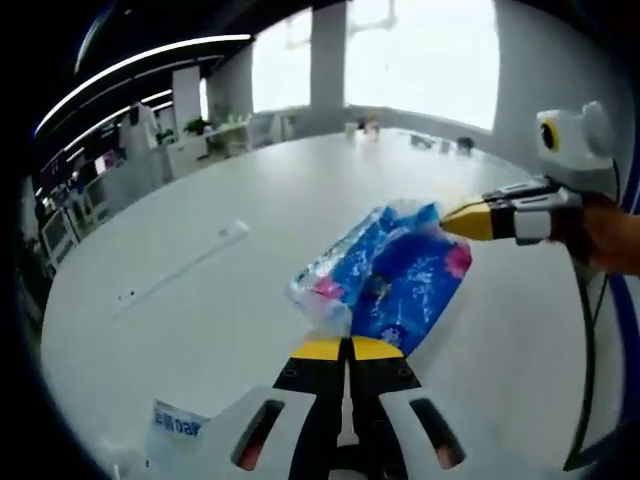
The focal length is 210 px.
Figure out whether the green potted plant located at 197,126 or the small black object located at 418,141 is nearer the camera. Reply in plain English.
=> Looks like the small black object.
